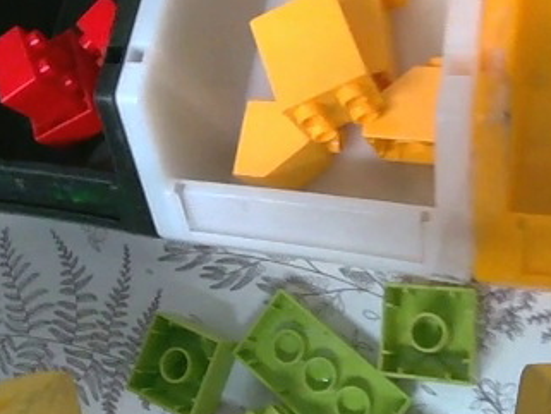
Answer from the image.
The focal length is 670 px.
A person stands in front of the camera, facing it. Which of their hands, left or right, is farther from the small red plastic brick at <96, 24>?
left

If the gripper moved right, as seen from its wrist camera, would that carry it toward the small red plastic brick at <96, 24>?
no

